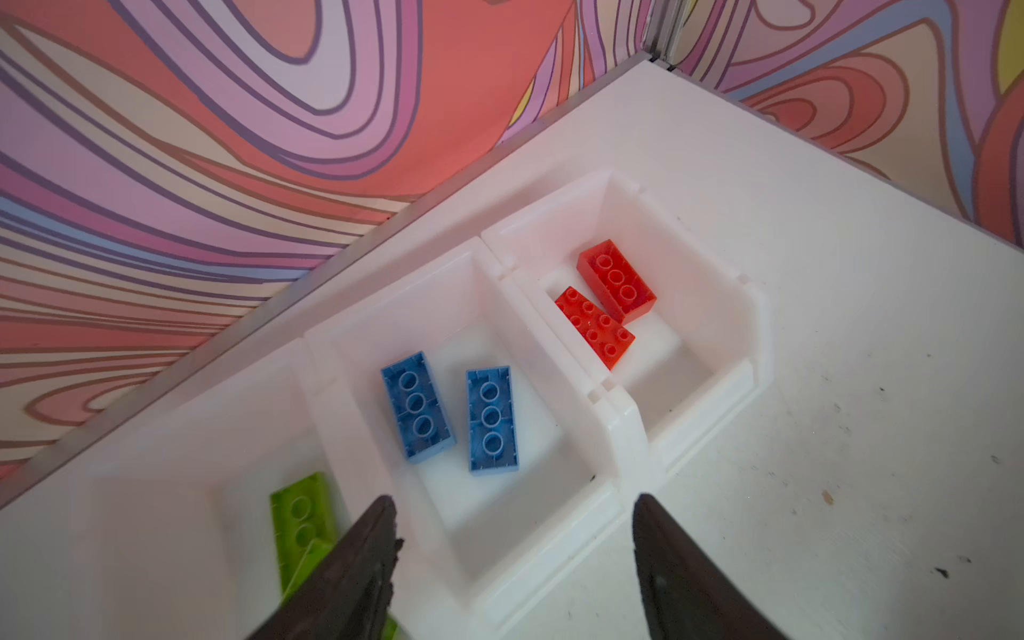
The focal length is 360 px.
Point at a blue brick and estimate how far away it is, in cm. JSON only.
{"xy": [417, 409], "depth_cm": 24.5}
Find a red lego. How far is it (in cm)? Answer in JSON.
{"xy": [609, 338], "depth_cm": 27.1}
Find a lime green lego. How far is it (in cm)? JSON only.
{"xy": [300, 505], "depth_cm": 22.6}
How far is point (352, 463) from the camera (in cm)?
17.8
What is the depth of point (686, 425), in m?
0.218
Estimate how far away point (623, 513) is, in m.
0.205
